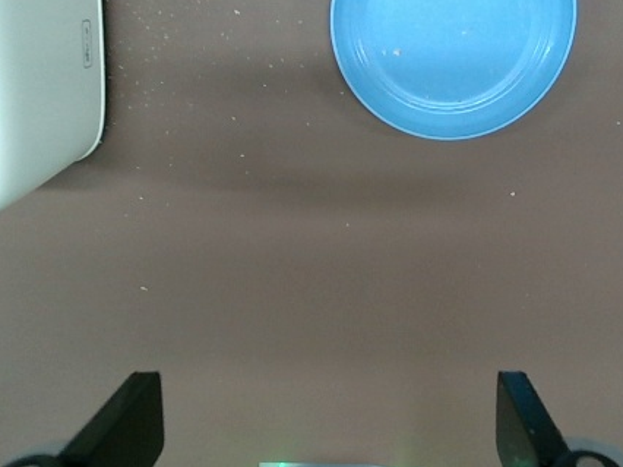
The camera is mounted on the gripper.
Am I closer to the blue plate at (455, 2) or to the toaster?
the toaster
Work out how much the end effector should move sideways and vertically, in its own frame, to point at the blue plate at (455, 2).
right: 8.3 cm, up: 17.3 cm
